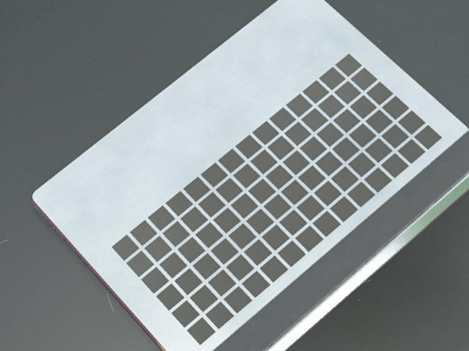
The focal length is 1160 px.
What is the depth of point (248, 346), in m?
0.782
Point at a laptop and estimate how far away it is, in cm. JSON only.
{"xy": [261, 183], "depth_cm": 95.4}
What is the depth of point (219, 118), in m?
0.984
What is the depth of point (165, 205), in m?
0.954
